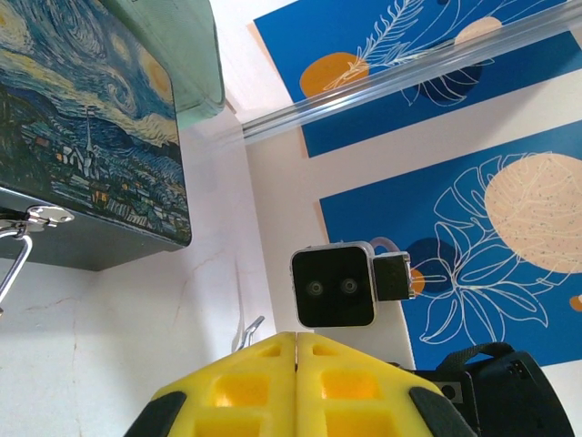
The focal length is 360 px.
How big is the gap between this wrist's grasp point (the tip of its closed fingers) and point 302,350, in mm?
15

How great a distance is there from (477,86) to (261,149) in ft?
1.712

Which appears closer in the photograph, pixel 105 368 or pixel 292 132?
pixel 105 368

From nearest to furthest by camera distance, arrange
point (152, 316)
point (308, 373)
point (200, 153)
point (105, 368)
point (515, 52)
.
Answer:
point (308, 373) < point (105, 368) < point (152, 316) < point (200, 153) < point (515, 52)

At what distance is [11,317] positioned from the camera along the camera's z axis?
0.221 metres

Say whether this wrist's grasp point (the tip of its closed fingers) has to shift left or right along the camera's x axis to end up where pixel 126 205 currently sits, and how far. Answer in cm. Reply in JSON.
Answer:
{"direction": "left", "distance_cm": 10.6}

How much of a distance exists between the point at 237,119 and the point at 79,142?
2.161 ft

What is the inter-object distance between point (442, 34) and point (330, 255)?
793 millimetres

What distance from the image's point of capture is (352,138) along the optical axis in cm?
84.9

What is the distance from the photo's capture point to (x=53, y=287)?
0.836 feet

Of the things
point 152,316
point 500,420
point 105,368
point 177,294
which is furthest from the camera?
point 177,294

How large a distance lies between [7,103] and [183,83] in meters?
0.239

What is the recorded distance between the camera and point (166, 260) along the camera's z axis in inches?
15.80

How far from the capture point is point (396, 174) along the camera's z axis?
787 mm

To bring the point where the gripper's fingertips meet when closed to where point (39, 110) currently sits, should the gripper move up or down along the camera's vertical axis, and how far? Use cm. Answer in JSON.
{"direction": "up", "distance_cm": 9.0}

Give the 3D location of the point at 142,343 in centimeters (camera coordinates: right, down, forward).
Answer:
(-13.6, 11.5, 32.4)

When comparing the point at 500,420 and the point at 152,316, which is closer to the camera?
the point at 500,420

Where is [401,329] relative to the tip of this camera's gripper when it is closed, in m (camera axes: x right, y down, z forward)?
(0.053, 0.020, 0.083)

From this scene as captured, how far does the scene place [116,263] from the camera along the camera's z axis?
0.288 m

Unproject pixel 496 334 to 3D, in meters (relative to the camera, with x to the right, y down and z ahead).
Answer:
(0.371, 0.211, 0.640)

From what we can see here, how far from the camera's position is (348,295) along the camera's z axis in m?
0.179

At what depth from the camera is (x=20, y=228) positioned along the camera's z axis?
181 mm

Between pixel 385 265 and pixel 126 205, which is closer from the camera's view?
pixel 385 265

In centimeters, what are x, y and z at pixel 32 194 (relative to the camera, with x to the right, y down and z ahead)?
(-12.0, -1.1, 16.4)

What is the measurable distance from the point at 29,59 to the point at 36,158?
58 mm

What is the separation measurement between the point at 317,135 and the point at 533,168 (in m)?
0.465

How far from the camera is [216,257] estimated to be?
1.723 feet
